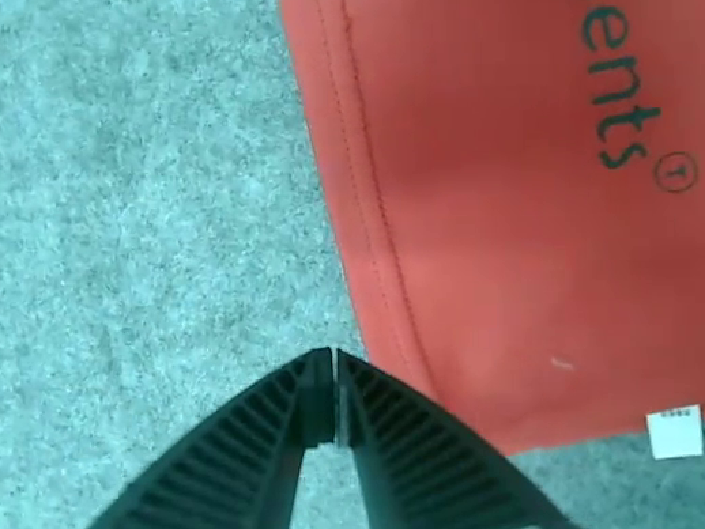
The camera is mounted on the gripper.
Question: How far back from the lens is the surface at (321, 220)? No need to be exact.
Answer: around 19 cm

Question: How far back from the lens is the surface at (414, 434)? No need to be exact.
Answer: around 10 cm

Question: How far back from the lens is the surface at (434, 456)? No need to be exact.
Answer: around 10 cm

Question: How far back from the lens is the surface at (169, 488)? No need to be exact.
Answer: around 9 cm

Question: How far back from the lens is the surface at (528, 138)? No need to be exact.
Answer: around 17 cm

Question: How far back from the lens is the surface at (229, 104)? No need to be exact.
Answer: around 18 cm

